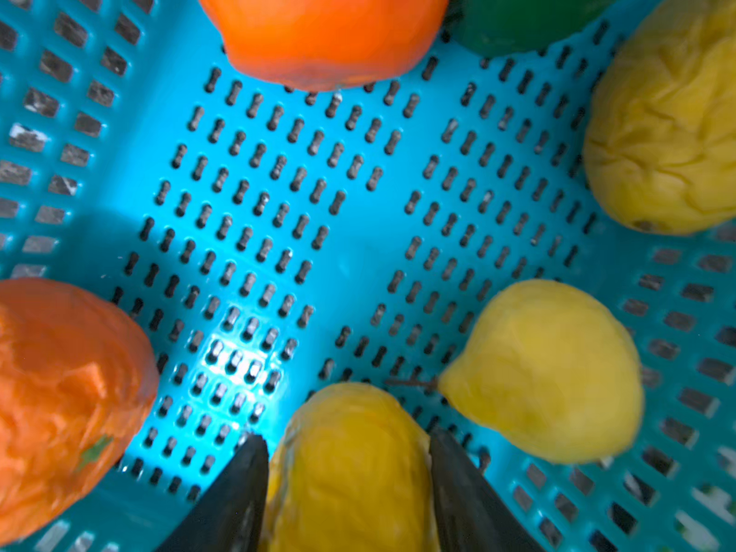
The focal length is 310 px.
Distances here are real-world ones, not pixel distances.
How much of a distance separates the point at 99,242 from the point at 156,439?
0.269 feet

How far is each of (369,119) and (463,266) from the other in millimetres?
69

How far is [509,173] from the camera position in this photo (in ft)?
0.429

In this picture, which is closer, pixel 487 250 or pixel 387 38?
pixel 387 38

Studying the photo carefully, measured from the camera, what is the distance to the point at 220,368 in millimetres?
128

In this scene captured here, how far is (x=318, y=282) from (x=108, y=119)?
0.301 feet

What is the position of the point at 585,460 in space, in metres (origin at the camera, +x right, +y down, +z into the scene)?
(0.063, 0.051, 0.095)

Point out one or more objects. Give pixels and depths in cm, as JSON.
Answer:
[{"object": "basket", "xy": [266, 215], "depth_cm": 12.3}]

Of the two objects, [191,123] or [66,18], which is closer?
[66,18]

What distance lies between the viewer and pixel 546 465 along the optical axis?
0.416 ft

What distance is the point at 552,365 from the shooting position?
0.293 feet

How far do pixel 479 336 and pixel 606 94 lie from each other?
0.288 feet

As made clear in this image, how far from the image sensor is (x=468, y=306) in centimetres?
13.6

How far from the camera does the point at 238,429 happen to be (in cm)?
13.2

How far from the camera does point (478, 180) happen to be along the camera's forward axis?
13.0 centimetres

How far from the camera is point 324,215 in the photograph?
12.5cm

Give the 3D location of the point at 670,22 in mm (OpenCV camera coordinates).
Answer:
(91, -72, 98)

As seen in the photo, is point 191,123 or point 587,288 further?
point 587,288
